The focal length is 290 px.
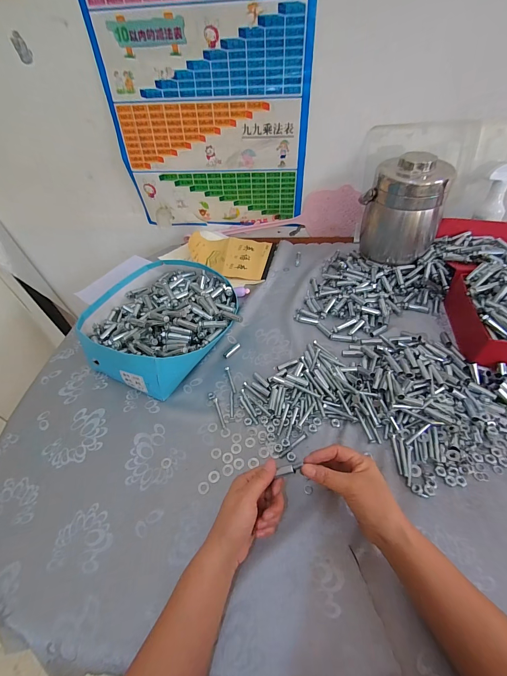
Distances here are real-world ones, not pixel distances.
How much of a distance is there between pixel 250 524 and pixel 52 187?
3.498 ft

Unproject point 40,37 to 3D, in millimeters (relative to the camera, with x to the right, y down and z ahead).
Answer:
(-459, -649, 636)

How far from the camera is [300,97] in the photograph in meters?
0.637

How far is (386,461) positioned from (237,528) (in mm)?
238

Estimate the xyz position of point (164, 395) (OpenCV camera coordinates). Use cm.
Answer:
(-15.7, 10.2, 52.0)

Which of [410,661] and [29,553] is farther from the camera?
[29,553]

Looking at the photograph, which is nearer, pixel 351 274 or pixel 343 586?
pixel 343 586

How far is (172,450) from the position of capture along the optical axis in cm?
46.2

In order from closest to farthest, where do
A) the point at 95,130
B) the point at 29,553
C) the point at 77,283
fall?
the point at 29,553
the point at 95,130
the point at 77,283

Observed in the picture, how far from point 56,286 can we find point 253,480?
3.820ft

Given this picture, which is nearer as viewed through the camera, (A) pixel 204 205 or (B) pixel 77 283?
(A) pixel 204 205

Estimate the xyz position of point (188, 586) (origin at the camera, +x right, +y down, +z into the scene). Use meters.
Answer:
(-0.066, 0.252, 0.299)

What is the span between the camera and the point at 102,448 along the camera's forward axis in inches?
18.76

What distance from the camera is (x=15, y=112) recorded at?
766 millimetres

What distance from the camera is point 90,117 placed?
736 mm

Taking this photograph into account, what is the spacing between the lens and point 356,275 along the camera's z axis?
67.9cm

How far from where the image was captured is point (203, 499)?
1.348 feet

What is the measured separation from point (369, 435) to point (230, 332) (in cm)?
32.7

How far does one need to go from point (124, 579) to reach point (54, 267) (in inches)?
43.44

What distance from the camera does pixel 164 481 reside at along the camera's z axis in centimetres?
43.0

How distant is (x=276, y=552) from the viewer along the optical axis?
0.362m

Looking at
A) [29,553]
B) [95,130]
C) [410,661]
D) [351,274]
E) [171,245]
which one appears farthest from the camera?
[171,245]

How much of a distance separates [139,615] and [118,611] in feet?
0.080
